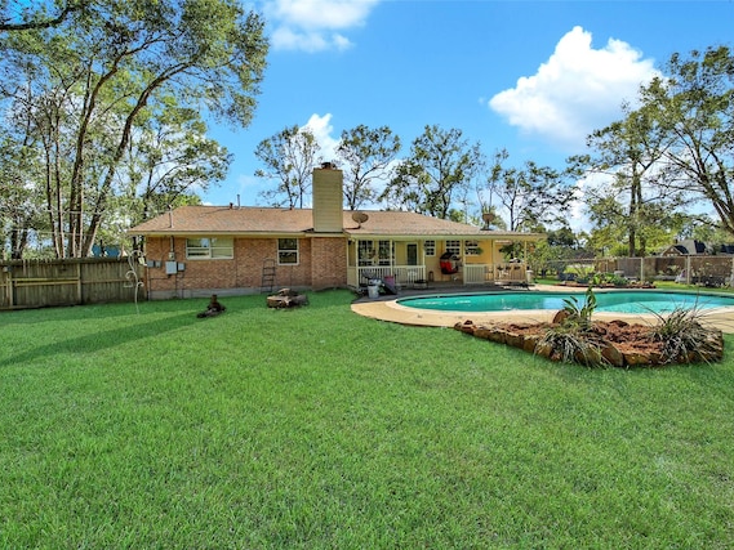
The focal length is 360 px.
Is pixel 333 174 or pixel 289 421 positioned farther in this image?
pixel 333 174

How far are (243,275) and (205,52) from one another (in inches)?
382

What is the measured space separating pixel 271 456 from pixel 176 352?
3955 mm

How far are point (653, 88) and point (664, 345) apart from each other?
83.7 ft

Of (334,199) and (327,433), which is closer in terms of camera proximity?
(327,433)

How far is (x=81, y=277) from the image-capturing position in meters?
13.2

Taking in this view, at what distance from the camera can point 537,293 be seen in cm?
1423

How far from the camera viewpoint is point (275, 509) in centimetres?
234

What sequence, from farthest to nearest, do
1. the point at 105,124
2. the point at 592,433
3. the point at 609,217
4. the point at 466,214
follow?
1. the point at 466,214
2. the point at 609,217
3. the point at 105,124
4. the point at 592,433

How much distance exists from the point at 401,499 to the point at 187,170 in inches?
1150

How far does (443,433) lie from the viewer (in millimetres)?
3282

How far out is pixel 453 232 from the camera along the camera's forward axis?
1625 centimetres

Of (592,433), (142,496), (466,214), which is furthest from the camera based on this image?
(466,214)

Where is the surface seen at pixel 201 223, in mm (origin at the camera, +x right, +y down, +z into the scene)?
(-6435, -2019, 14344)

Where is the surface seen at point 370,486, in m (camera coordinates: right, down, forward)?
(0.03, 1.48, 2.55)

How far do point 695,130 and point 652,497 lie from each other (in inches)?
1080

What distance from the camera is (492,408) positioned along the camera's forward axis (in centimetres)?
379

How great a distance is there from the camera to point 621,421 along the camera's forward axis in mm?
3461

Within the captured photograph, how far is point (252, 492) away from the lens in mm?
2501

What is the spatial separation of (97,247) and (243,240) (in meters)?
21.3

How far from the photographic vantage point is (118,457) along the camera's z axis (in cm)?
295

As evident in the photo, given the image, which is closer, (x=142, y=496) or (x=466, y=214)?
(x=142, y=496)

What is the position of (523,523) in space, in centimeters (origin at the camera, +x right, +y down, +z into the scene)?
(95, 151, 220)
